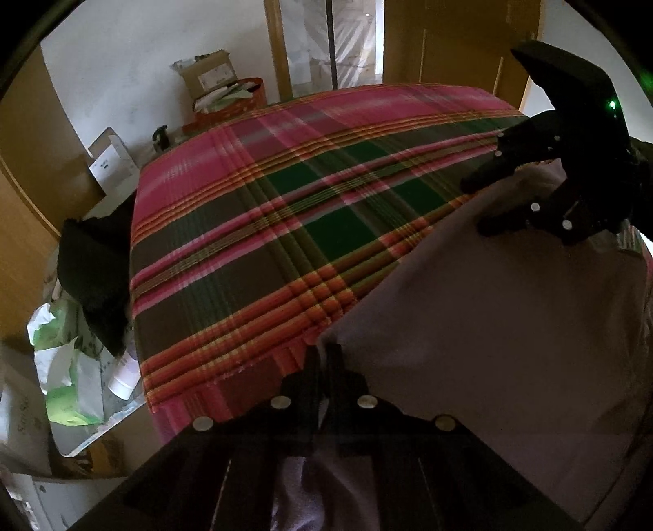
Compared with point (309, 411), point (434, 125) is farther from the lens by 173 mm.
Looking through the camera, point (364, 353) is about 125 mm away.
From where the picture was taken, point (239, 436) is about 62 mm away.
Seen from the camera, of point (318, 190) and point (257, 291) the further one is point (318, 190).
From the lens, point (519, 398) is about 101 mm away.
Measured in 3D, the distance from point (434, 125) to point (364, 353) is 293 mm.
